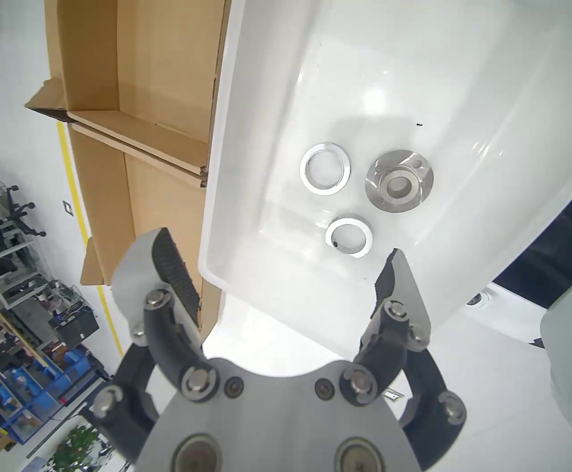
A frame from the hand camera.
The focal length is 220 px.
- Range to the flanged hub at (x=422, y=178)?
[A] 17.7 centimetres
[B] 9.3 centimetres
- [A] 17.7 centimetres
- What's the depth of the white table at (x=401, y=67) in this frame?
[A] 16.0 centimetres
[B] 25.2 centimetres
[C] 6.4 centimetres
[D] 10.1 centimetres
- [A] 16.0 centimetres
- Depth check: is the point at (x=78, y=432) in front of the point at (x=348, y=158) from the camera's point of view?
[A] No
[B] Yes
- [A] No
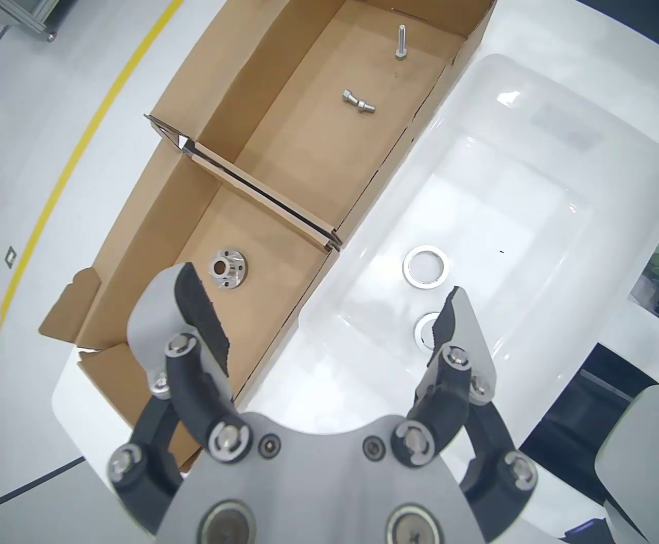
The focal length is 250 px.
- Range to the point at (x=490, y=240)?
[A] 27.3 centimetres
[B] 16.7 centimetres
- [A] 27.3 centimetres
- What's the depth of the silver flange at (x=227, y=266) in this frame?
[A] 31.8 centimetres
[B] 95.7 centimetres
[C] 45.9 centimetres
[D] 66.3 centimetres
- [A] 31.8 centimetres
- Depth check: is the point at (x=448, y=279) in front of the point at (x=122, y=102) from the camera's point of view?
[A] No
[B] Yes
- [B] Yes
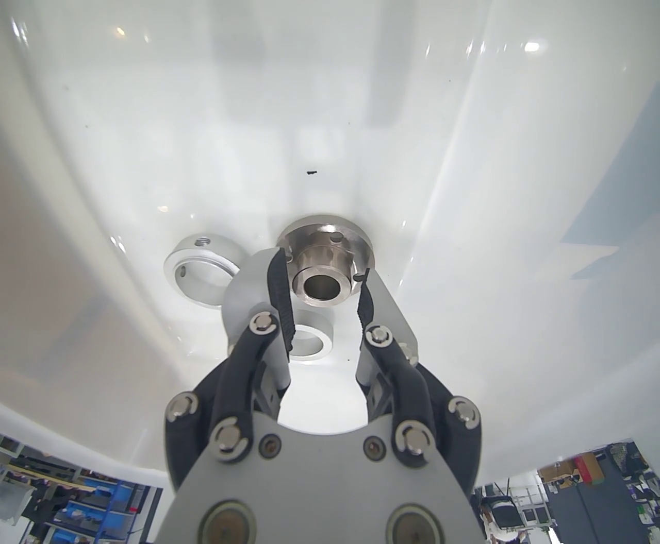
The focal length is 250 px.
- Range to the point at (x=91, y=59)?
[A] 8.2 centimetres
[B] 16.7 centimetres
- [A] 8.2 centimetres
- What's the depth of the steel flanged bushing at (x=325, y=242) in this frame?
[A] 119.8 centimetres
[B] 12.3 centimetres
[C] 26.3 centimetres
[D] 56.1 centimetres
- [B] 12.3 centimetres
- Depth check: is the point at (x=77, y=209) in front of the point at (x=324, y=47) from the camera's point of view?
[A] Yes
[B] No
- [B] No
